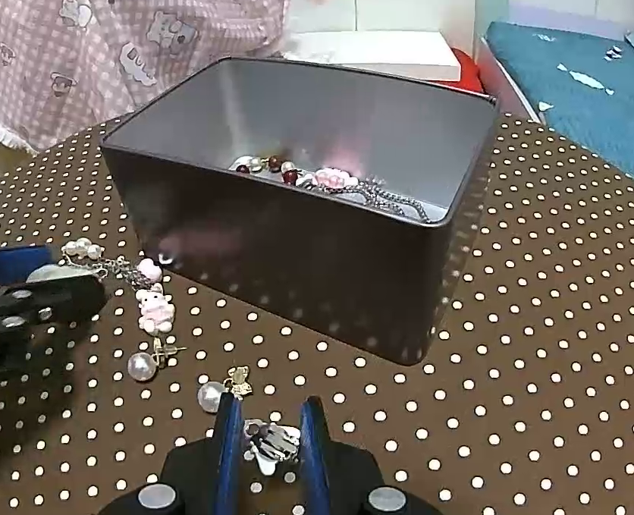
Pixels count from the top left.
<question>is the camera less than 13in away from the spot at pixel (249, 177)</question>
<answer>yes</answer>
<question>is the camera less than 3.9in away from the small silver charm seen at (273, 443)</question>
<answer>no</answer>
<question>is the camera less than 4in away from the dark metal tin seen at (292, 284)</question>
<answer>no</answer>
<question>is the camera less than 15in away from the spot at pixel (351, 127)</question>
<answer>yes</answer>
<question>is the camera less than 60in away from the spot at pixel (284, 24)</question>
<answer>yes</answer>
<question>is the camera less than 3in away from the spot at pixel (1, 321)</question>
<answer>no</answer>
